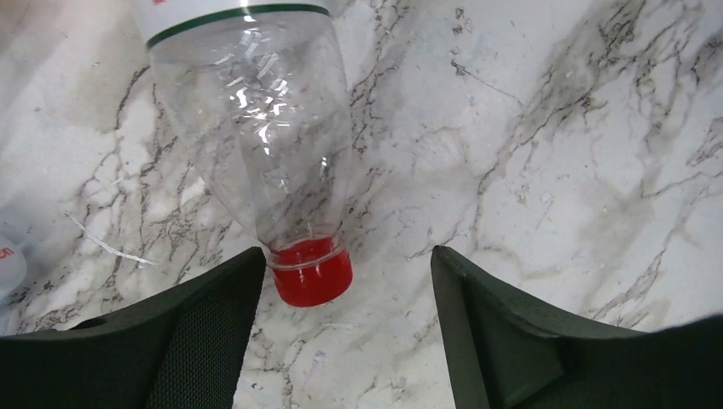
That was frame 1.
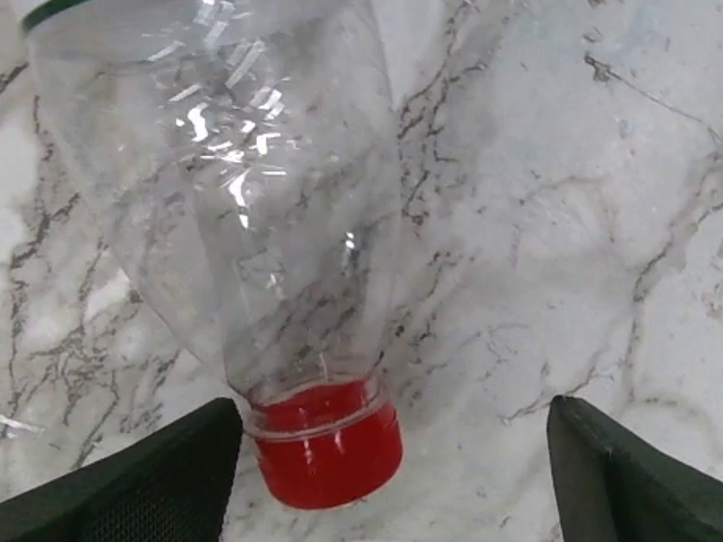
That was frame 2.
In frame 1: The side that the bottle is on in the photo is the left.
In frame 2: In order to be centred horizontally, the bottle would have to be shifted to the right.
